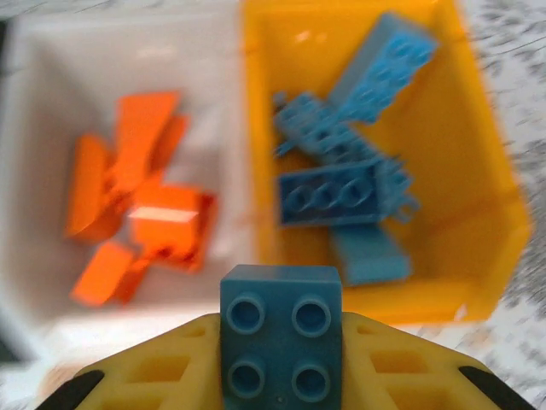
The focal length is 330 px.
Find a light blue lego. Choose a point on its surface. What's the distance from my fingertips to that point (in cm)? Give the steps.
Where the fingertips would meet: pixel (279, 331), depth ≈ 9.3 cm
Light blue lego: pixel (281, 337), depth ≈ 8.1 cm
Ahead = object depth − fingertip depth = 8.1 − 9.3 = -1.2 cm
Right of the fingertips ≈ 0.0 cm
Down from the fingertips ≈ -0.3 cm
Total distance = √(ahead² + right² + down²) = √((-1.2)² + 0.0² + (-0.3)²) = 1.2 cm
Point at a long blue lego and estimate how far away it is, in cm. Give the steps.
Position in the image: (370, 256)
Opposite edges: (338, 257), (400, 248)
Span in pixels = √((400 − 338)² + (257 − 248)²) = 63 px
Physical span ≈ 3.2 cm
Depth = focal length × physical span / span in pixels = 330 × 3.2 / 63 = 16.8 cm
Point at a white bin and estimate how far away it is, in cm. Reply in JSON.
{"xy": [71, 64], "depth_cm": 18.7}
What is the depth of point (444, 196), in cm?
18.4
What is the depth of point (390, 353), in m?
0.071
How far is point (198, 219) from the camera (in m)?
0.183
